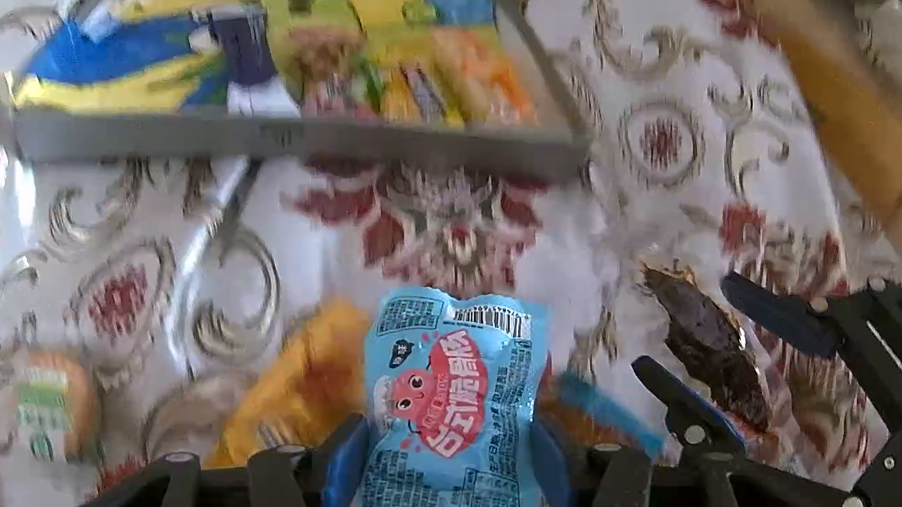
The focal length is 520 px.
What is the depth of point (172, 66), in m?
0.290
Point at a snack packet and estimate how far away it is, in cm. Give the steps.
Position in the image: (451, 370)
Edges: (370, 411), (532, 416)
Apparent size = √((532 - 370)² + (416 - 411)²) = 162 px
Real size ≈ 4.7 cm
Depth = focal length × real size / apparent size = 520 × 4.7 / 162 = 15.1 cm
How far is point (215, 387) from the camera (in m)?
0.210
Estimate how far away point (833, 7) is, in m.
0.355
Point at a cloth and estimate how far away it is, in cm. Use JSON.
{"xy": [177, 275], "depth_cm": 21.6}
